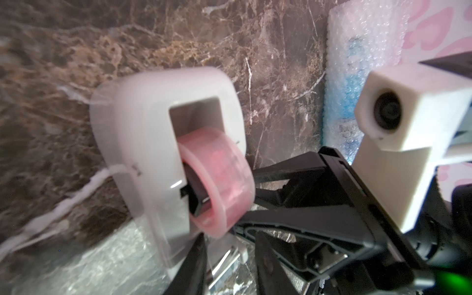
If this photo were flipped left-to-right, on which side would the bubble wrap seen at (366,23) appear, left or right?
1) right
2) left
2
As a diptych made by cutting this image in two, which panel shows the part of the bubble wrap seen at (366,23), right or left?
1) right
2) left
1
